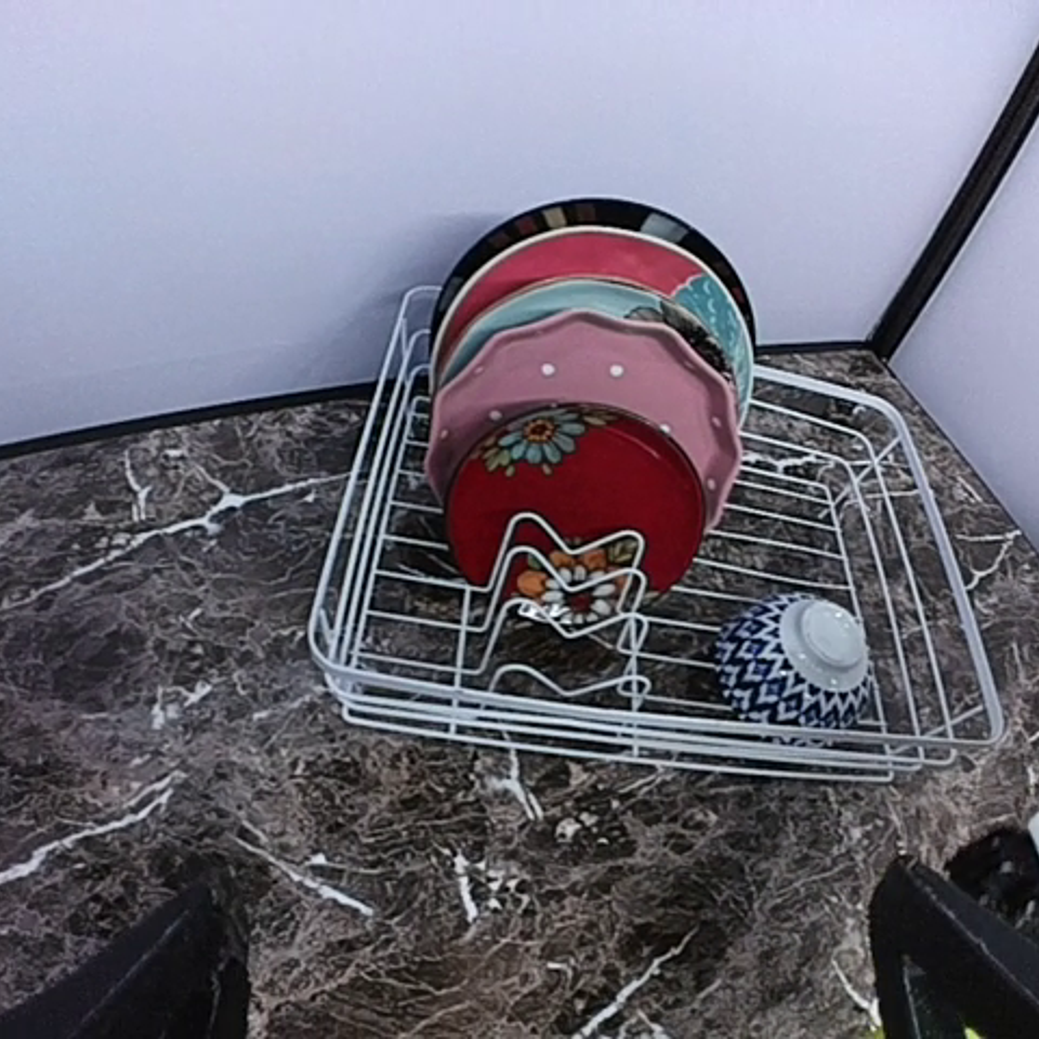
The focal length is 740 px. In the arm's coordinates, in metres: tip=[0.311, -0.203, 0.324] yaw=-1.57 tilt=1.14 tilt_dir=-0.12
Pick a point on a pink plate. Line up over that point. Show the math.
Pink plate: pixel (579, 356)
Where the gripper would land: (403, 1010)
Error right in the image ≈ 0.057 m
Error up in the image ≈ 0.336 m
Image right, in the arm's axes = (cos(yaw), sin(yaw)) = (cos(-1.57), sin(-1.57)) = (0.001, -1.000)
Image up, in the arm's axes = (-sin(yaw), cos(yaw)) = (1.000, 0.001)
Move = error right × image right + error up × image up = 0.057 × (0.001, -1.000) + 0.336 × (1.000, 0.001) = (0.336, -0.057) m
Goal = tip + move = (0.311, -0.203) + (0.336, -0.057) = (0.647, -0.260) m
Distance to move = √(0.336² + (-0.057)²) = 0.341 m
Lined up before the move (within 0.02 m)? 0.341 ≥ 0.02, so no
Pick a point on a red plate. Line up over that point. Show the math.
Red plate: pixel (585, 466)
Where the gripper would land: (403, 1010)
Error right in the image ≈ 0.072 m
Error up in the image ≈ 0.290 m
Image right, in the arm's axes = (cos(yaw), sin(yaw)) = (cos(-1.57), sin(-1.57)) = (0.001, -1.000)
Image up, in the arm's axes = (-sin(yaw), cos(yaw)) = (1.000, 0.001)
Move = error right × image right + error up × image up = 0.072 × (0.001, -1.000) + 0.290 × (1.000, 0.001) = (0.290, -0.072) m
Goal = tip + move = (0.311, -0.203) + (0.290, -0.072) = (0.601, -0.275) m
Distance to move = √(0.290² + (-0.072)²) = 0.299 m
Lined up before the move (within 0.02 m)? 0.299 ≥ 0.02, so no
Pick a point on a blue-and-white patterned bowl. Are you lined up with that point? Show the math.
Blue-and-white patterned bowl: pixel (791, 659)
Where the gripper would land: (403, 1010)
Error right in the image ≈ 0.213 m
Error up in the image ≈ 0.199 m
Image right, in the arm's axes = (cos(yaw), sin(yaw)) = (cos(-1.57), sin(-1.57)) = (0.001, -1.000)
Image up, in the arm's axes = (-sin(yaw), cos(yaw)) = (1.000, 0.001)
Move = error right × image right + error up × image up = 0.213 × (0.001, -1.000) + 0.199 × (1.000, 0.001) = (0.199, -0.213) m
Goal = tip + move = (0.311, -0.203) + (0.199, -0.213) = (0.510, -0.416) m
Distance to move = √(0.199² + (-0.213)²) = 0.291 m
Lined up (within 0.02 m)? 0.291 ≥ 0.02, so no
